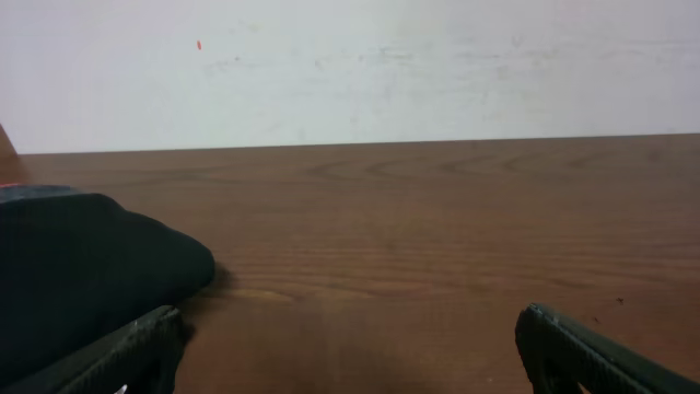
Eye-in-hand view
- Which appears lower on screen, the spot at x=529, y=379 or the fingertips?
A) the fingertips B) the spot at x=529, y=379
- B
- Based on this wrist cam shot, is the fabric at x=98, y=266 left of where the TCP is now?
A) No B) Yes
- B
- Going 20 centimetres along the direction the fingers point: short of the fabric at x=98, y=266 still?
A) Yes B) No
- B
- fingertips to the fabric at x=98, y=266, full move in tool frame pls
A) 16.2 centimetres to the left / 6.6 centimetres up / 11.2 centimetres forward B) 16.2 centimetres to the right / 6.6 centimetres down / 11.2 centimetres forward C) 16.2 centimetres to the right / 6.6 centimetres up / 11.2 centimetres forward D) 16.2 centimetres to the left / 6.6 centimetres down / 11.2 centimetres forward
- D
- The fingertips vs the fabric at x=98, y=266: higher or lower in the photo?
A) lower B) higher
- A
